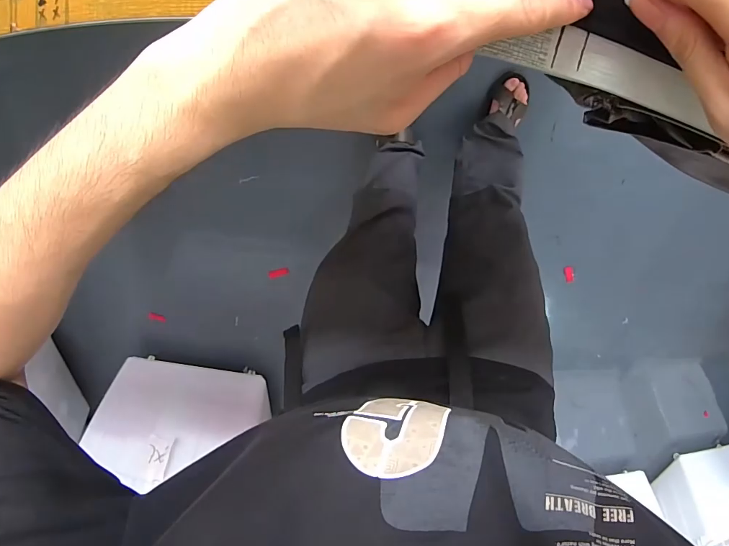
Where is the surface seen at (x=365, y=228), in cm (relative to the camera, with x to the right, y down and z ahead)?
(0.1, -6.7, 66.8)

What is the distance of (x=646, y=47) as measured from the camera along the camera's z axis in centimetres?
14.4

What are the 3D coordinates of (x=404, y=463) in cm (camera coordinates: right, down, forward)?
(2.0, 10.2, 22.1)

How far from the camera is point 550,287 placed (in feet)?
4.471

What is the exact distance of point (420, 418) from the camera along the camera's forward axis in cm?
25.0

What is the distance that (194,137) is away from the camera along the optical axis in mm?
146

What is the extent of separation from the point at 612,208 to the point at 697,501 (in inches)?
74.13

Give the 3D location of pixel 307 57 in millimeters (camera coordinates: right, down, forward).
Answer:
(-19, -67, 127)

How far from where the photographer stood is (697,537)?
158.1 cm

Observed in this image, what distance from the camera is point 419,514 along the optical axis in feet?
0.646

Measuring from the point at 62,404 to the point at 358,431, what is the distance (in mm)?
1855

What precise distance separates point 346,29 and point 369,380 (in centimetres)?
38.0

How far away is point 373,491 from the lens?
206 millimetres

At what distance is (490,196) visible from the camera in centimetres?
71.5

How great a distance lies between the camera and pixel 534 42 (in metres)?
0.161
